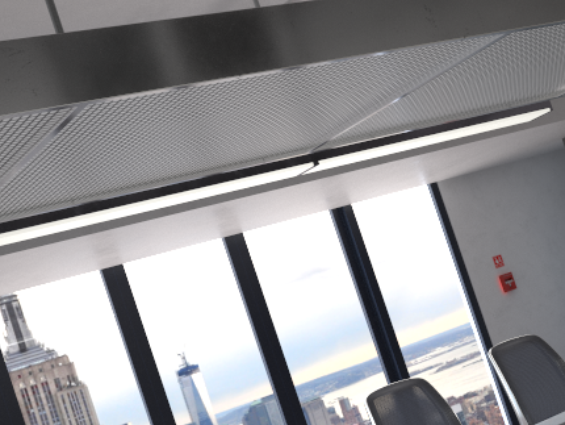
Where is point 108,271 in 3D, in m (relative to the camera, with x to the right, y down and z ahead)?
(-1.36, 0.47, 9.13)

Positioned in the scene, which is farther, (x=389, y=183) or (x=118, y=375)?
(x=389, y=183)

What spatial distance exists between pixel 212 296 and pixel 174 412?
3.38ft

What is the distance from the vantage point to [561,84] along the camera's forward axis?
580 centimetres

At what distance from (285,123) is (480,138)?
185 inches

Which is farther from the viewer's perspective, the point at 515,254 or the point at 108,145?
the point at 515,254

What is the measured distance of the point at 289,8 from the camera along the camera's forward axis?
3.54 meters

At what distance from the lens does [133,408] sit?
893cm

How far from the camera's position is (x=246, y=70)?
3.40m

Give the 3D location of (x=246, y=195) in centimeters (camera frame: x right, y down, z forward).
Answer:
(-23, -11, 764)

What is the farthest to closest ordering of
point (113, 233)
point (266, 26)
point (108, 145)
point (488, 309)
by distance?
point (488, 309), point (113, 233), point (108, 145), point (266, 26)

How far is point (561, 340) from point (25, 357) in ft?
17.6

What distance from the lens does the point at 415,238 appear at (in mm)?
10739

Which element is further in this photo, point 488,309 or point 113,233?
point 488,309

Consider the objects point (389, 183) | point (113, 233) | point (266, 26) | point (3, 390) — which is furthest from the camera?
point (389, 183)

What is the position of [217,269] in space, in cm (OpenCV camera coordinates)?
(-54, 47, 965)

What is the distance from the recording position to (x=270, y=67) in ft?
11.3

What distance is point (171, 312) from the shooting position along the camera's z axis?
367 inches

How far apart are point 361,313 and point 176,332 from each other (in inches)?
72.0

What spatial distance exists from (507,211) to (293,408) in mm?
3191

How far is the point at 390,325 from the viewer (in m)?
10.3

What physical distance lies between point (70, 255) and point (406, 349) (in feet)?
12.5

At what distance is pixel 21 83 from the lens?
3.03 metres
